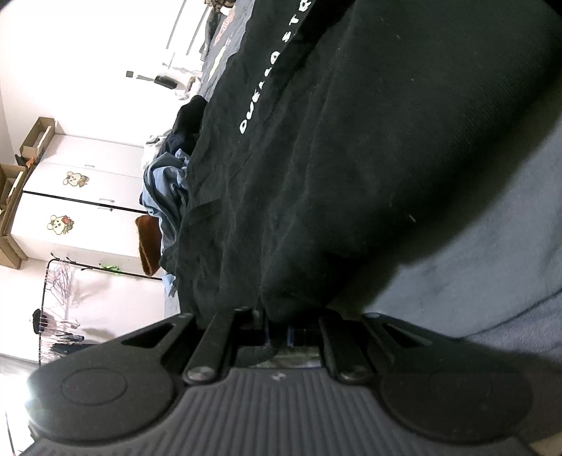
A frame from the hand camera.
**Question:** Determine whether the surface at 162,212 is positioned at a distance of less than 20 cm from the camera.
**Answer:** No.

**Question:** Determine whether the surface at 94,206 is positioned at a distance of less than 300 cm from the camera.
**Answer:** Yes.

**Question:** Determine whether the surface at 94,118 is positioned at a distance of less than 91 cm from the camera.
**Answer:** No.

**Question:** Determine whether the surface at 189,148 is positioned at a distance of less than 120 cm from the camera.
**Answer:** Yes.

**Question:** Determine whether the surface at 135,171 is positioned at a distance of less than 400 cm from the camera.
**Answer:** Yes.

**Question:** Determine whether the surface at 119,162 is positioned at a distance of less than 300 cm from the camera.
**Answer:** Yes.

